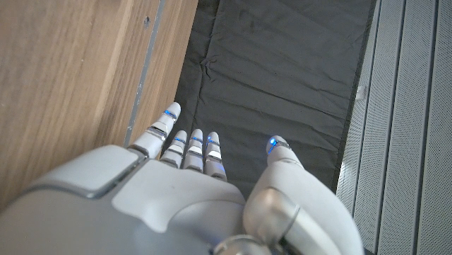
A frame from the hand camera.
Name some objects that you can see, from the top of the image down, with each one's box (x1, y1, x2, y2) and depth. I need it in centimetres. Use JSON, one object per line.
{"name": "black fabric sheet", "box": [166, 0, 374, 197], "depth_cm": 69.2}
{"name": "perforated metal panel", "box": [354, 0, 405, 252], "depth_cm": 122.3}
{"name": "wooden panel", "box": [131, 0, 198, 142], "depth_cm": 34.5}
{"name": "perforated metal panel", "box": [336, 0, 381, 214], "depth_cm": 141.8}

